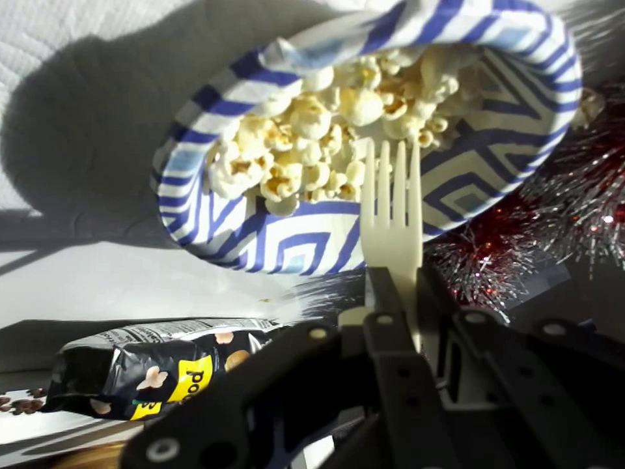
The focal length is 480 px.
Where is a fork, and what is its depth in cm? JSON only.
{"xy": [390, 233], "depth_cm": 17.1}
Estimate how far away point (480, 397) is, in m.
0.10
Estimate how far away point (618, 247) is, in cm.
25.5
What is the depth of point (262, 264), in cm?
21.2
